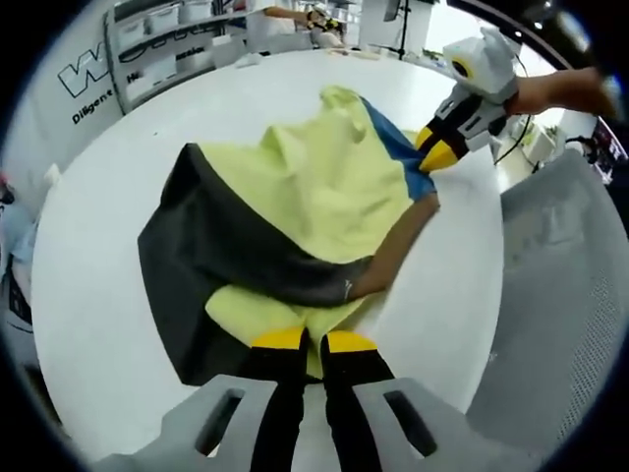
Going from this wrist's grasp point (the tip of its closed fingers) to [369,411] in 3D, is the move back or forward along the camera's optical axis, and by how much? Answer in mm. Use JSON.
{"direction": "back", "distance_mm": 81}

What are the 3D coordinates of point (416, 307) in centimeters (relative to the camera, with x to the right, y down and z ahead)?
(7.2, 5.3, 13.6)

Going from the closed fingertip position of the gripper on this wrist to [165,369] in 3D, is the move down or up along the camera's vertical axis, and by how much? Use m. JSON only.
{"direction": "down", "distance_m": 0.047}

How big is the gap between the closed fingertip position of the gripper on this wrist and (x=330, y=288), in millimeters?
21

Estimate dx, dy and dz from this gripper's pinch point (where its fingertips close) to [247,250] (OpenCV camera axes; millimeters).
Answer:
(-42, -41, 2)

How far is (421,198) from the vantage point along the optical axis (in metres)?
0.190

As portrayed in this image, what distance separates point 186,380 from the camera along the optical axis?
9.5 cm

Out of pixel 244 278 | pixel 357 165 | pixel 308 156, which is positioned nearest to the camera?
pixel 244 278

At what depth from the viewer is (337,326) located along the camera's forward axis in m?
0.115

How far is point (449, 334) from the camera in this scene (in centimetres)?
12.3

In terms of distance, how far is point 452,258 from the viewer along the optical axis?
0.527 feet

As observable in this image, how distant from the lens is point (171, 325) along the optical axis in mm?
113

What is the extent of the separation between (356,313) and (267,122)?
11.46 inches

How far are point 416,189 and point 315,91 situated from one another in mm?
345

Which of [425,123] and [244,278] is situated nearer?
[244,278]

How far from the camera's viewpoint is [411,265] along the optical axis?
0.156 meters

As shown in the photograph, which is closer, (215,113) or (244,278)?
(244,278)

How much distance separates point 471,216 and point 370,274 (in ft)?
0.518

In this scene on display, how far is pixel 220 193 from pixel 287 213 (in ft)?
0.166

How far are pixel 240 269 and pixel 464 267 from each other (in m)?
0.185

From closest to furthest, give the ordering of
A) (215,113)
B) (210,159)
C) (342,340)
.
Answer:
(342,340), (210,159), (215,113)

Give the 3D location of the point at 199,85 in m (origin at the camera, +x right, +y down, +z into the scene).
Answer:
(-0.442, -0.556, 0.525)

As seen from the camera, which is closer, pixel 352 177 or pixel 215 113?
pixel 352 177

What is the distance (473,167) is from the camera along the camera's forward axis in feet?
0.830

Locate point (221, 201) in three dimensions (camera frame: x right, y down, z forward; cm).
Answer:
(-6.7, -2.4, 13.2)

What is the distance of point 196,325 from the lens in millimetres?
111

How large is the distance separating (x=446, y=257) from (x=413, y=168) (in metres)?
0.109
